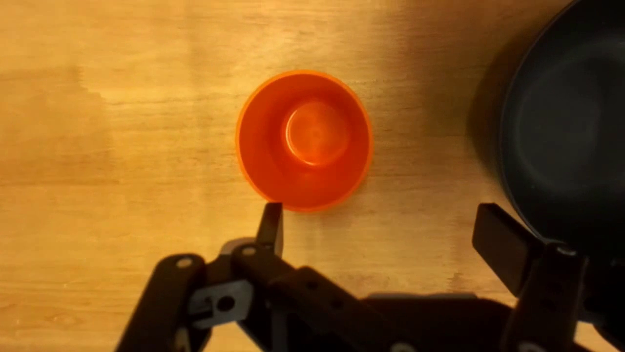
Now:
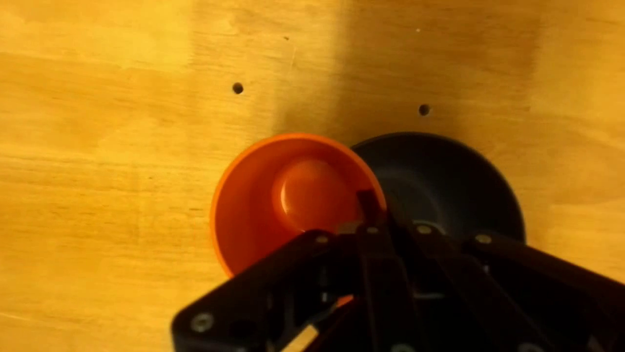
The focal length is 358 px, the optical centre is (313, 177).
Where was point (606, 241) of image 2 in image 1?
out of view
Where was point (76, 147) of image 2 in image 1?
[209, 82]
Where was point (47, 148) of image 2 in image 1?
[178, 87]
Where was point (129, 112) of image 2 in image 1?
[261, 31]
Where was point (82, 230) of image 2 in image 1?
[224, 174]
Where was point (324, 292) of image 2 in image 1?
on the gripper
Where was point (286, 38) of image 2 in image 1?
out of view
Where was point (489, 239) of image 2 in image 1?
on the gripper
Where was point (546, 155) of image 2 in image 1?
out of view
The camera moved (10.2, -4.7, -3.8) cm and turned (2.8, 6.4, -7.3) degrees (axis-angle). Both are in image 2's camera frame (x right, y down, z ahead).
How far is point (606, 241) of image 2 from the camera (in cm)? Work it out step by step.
Match in image 1: out of view, so can't triangulate
Estimated depth ≈ 32.3 cm
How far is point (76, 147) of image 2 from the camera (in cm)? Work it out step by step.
Match in image 1: (209, 82)
Lens distortion: small
Without the rotation = (209, 82) rotated by (-2.8, -6.4, 7.3) degrees = (178, 82)
Parallax in x = 178 - 76 = 102 px
Pixels from centre = 178 - 313 = -135 px
Depth = (focal length * move right - pixels from centre * move ahead) / parallax = (358 * 10.2 - (-135) * (-3.8)) / 102 = (3651.6 - 513) / 102 = 3138.6 / 102 = 30.8 cm
